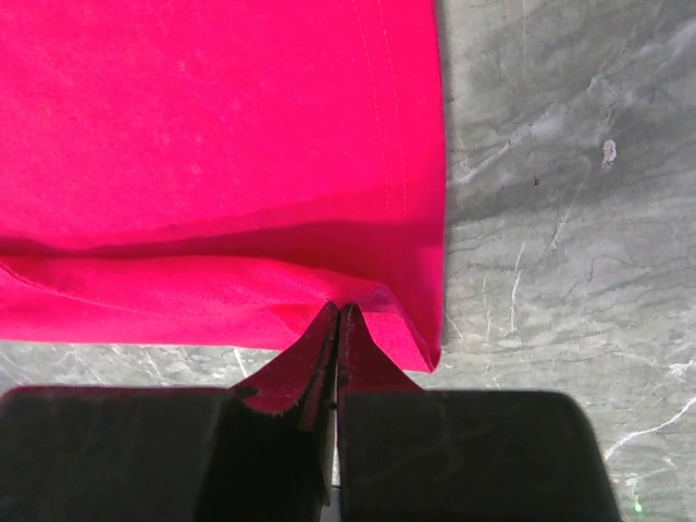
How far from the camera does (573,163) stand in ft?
0.419

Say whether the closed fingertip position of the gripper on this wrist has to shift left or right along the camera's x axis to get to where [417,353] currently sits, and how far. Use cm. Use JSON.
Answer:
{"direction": "right", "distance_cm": 3.4}

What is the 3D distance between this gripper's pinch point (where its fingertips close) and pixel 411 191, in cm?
4.8

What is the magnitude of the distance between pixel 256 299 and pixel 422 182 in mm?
94

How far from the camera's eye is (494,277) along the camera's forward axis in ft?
0.545

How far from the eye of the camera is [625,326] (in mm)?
166

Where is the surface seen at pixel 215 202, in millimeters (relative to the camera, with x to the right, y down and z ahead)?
(-58, -23, 175)

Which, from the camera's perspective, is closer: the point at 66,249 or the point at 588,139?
the point at 588,139

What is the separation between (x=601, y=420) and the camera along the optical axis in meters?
0.210

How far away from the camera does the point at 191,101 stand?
0.145 m

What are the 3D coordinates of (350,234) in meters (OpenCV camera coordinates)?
(-0.002, -0.009, 0.167)

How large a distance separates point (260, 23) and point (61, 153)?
112 millimetres

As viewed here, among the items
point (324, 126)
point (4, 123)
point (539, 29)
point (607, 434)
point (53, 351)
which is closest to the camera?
point (539, 29)

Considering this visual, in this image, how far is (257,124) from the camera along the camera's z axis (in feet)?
0.476

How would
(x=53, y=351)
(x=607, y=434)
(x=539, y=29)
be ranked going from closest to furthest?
1. (x=539, y=29)
2. (x=607, y=434)
3. (x=53, y=351)

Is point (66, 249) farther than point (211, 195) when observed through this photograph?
Yes

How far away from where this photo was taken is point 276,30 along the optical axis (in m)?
0.122

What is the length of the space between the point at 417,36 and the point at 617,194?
77 mm

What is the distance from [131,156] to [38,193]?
6.5 centimetres

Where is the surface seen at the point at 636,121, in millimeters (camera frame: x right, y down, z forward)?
(76, -37, 115)

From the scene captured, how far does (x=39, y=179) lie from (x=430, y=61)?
0.179m

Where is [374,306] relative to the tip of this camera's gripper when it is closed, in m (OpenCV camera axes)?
(0.013, 0.002, 0.033)

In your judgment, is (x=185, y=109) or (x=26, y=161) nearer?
(x=185, y=109)

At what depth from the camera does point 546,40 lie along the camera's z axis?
0.108m

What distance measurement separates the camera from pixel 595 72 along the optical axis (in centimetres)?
11.0

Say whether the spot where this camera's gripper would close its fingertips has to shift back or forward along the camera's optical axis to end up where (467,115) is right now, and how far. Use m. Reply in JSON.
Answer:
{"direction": "back", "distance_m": 0.023}
